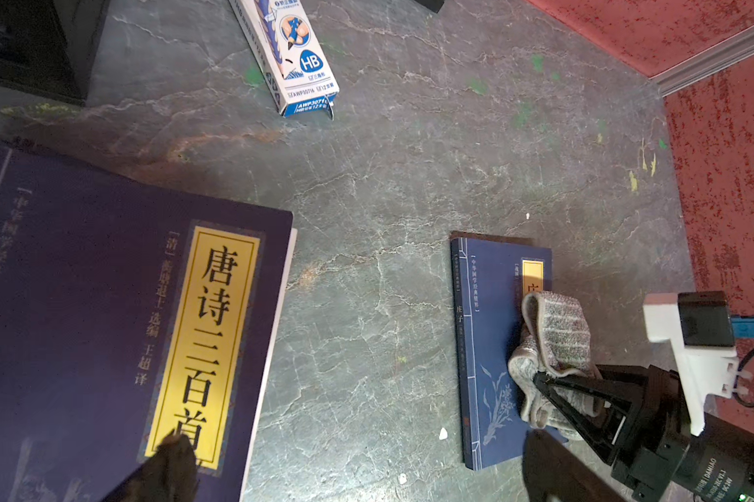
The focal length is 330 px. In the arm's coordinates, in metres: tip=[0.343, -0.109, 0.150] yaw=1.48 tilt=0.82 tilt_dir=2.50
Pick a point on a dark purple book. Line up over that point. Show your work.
Dark purple book: at (67, 325)
Spot straight below the gripper: (254, 385)
Error right in the picture ≈ -0.086 m
Error up in the picture ≈ 0.033 m
Picture right, in the arm's axes = (cos(yaw), sin(yaw)) = (cos(1.48), sin(1.48)) = (0.091, 0.996)
Picture up, in the arm's axes = (-sin(yaw), cos(yaw)) = (-0.996, 0.091)
Move = error right * picture right + error up * picture up = -0.086 * (0.091, 0.996) + 0.033 * (-0.996, 0.091) = (-0.041, -0.083) m
Target = tip + move = (0.343, -0.109) + (-0.041, -0.083) = (0.302, -0.192) m
Distance to move = sqrt((-0.041)^2 + (-0.083)^2) = 0.093 m
Lined up before the move (within 0.02 m)? 0.093 >= 0.02, so no
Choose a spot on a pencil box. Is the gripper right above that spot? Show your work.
Pencil box: at (295, 53)
Spot straight below the gripper: (254, 385)
Error right in the picture ≈ 0.013 m
Error up in the picture ≈ 0.220 m
Picture right, in the arm's axes = (cos(yaw), sin(yaw)) = (cos(1.48), sin(1.48)) = (0.091, 0.996)
Picture up, in the arm's axes = (-sin(yaw), cos(yaw)) = (-0.996, 0.091)
Move = error right * picture right + error up * picture up = 0.013 * (0.091, 0.996) + 0.220 * (-0.996, 0.091) = (-0.218, 0.033) m
Target = tip + move = (0.343, -0.109) + (-0.218, 0.033) = (0.125, -0.076) m
Distance to move = sqrt((-0.218)^2 + 0.033^2) = 0.220 m
Lined up (within 0.02 m)? 0.220 >= 0.02, so no
